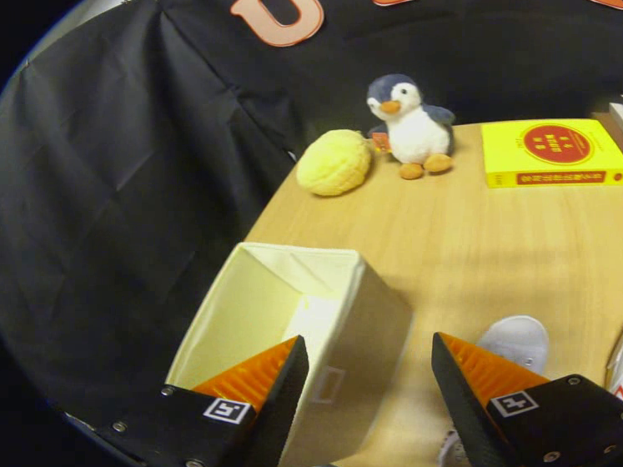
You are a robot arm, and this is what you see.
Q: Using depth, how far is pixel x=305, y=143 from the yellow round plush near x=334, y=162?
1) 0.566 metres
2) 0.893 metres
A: 1
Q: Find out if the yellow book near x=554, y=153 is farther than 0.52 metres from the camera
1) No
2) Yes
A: 1
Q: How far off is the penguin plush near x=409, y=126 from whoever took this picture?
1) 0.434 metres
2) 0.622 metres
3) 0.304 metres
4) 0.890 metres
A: 1
